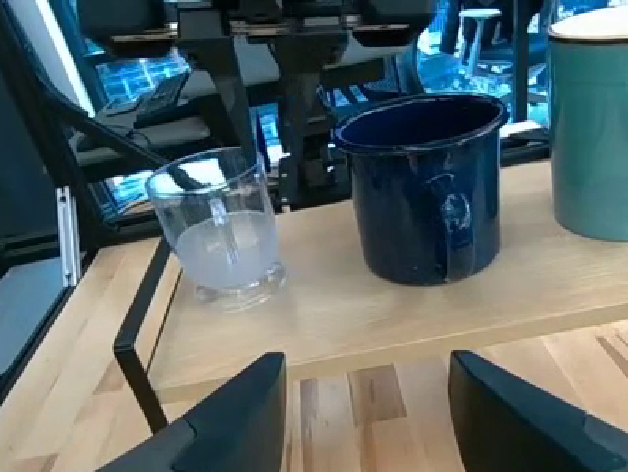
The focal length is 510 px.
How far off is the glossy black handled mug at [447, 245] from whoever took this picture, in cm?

The camera is separated from the glossy black handled mug at [447, 245] by 27.5 cm.

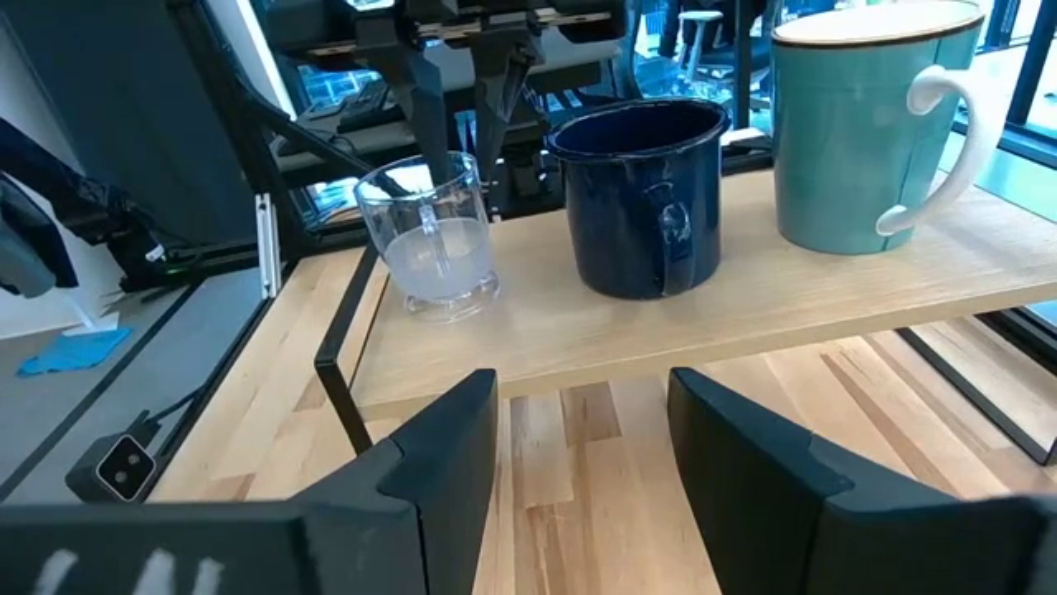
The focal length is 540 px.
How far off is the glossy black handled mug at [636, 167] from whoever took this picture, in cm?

The camera is separated from the glossy black handled mug at [636, 167] by 26.1 cm.

